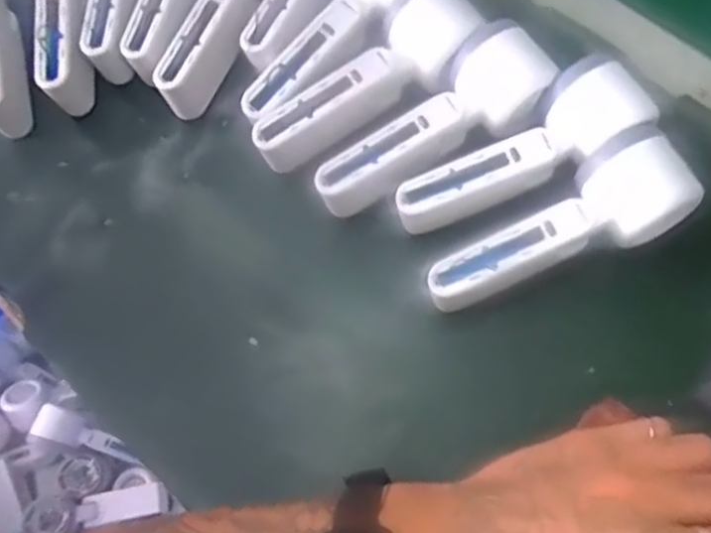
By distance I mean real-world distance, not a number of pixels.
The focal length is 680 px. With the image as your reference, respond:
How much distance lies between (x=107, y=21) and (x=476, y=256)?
28.4 cm

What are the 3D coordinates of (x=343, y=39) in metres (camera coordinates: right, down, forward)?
(-0.006, -0.145, 0.433)

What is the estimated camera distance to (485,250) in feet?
1.25

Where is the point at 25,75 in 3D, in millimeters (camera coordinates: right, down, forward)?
(-214, -126, 465)

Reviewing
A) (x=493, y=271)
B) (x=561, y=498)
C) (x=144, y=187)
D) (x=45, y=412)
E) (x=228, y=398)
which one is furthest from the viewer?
(x=45, y=412)

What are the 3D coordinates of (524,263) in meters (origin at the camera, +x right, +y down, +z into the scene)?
(0.098, -0.002, 0.377)

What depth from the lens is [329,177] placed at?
0.41 meters

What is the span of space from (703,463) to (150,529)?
0.847 ft

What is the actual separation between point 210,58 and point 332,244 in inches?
5.65

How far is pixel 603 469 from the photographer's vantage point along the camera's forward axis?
0.938ft

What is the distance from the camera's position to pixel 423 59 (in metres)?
0.42

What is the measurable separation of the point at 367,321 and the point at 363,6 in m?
0.20

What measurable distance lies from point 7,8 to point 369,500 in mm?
405

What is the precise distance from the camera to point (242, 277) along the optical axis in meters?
0.43

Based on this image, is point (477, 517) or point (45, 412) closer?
point (477, 517)

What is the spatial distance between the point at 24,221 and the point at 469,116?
29.4 centimetres

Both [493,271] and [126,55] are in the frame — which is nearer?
[493,271]

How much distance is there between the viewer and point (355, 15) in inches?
17.19

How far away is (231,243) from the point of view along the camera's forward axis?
439 millimetres

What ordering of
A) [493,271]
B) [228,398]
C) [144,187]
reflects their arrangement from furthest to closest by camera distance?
[144,187] > [228,398] > [493,271]

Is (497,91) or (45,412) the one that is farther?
(45,412)

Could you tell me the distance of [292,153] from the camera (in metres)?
0.43

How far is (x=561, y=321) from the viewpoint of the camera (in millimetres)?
408
